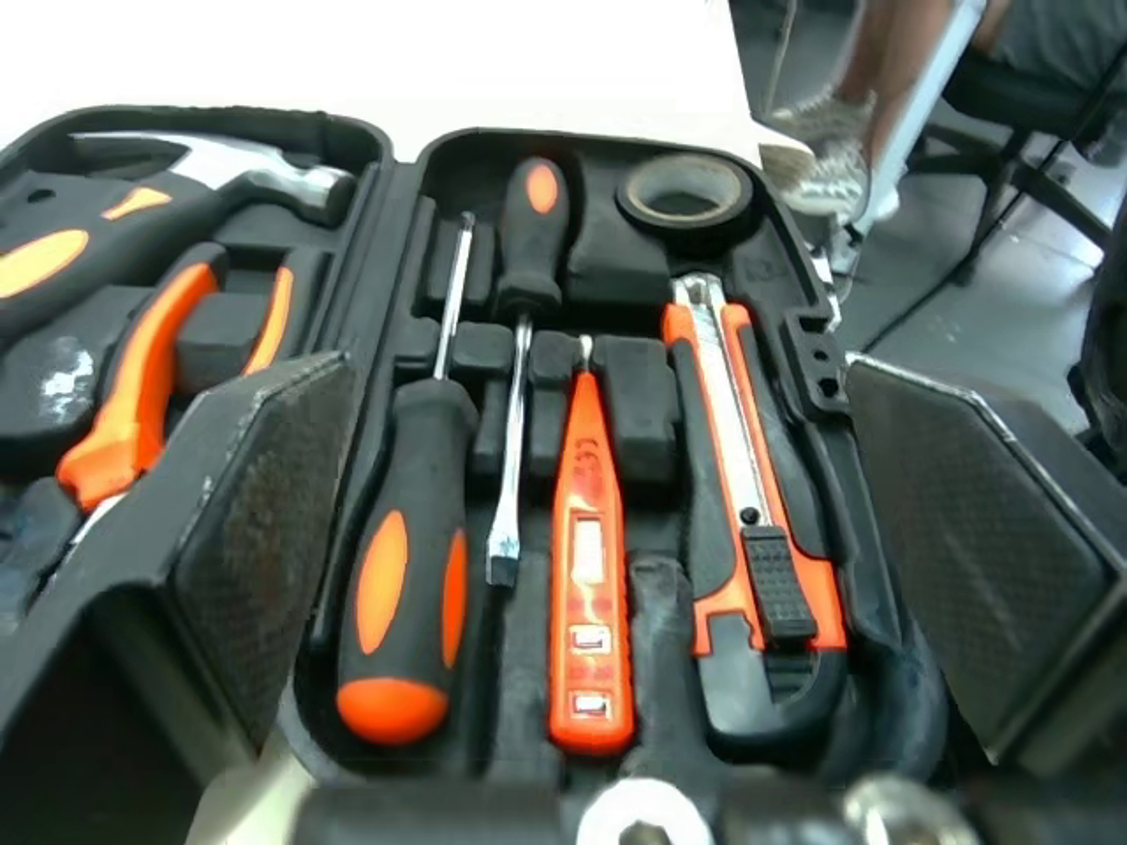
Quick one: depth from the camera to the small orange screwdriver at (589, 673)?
Maybe 14.5 centimetres.
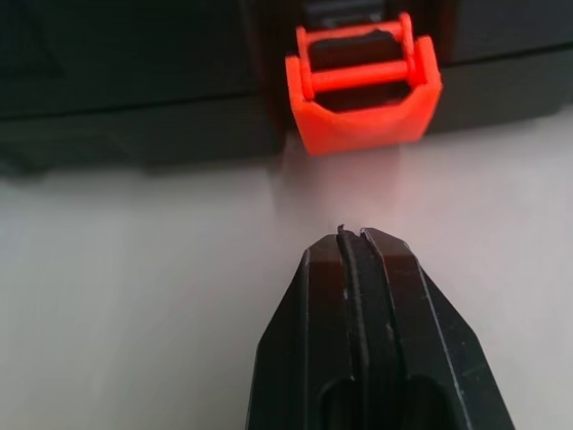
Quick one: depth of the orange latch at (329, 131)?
Maybe 8.0 centimetres.
